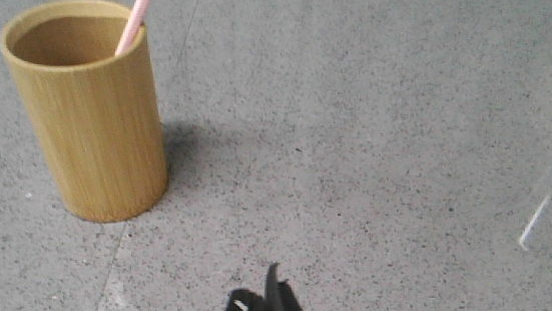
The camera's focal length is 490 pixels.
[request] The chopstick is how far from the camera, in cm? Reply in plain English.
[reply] From the lens, the chopstick is about 29.0 centimetres away.
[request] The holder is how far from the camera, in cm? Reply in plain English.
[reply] From the lens, the holder is about 28.8 centimetres away.
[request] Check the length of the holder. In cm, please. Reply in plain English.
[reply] Judging from the image, the holder is about 15.0 centimetres long.
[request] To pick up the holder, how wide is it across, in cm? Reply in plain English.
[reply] The holder measures 7.9 centimetres across.
